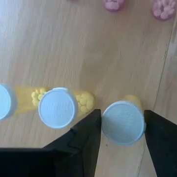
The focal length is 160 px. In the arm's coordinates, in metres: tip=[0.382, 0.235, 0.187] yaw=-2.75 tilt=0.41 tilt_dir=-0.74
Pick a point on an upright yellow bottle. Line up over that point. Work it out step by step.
Upright yellow bottle: at (123, 123)
Going straight down, the gripper lands at: (125, 117)
Error right in the image ≈ 0.000 m
Error up in the image ≈ -0.001 m
Image right, in the arm's axes = (cos(yaw), sin(yaw)) = (cos(-2.75), sin(-2.75)) = (-0.924, -0.382)
Image up, in the arm's axes = (-sin(yaw), cos(yaw)) = (0.382, -0.924)
Move = error right * image right + error up * image up = 0.000 * (-0.924, -0.382) + (-0.001) * (0.382, -0.924) = (0.000, 0.001) m
Goal = tip + move = (0.382, 0.235) + (0.000, 0.001) = (0.382, 0.236) m
Length of the move = sqrt(0.000^2 + 0.001^2) = 0.001 m
Lined up before moving (within 0.02 m)? 0.001 < 0.02, so yes
